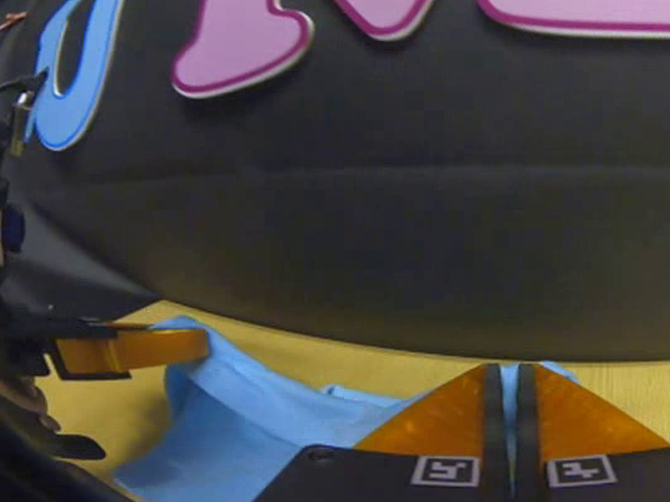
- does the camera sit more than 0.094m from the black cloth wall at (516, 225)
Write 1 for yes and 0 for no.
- 1
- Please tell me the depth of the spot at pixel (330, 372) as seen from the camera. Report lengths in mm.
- 422mm
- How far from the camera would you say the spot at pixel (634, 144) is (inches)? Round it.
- 6in
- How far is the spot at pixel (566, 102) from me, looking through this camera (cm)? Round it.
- 16cm
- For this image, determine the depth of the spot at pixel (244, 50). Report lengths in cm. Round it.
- 23cm
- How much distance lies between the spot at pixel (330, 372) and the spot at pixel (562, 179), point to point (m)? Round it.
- 0.35m
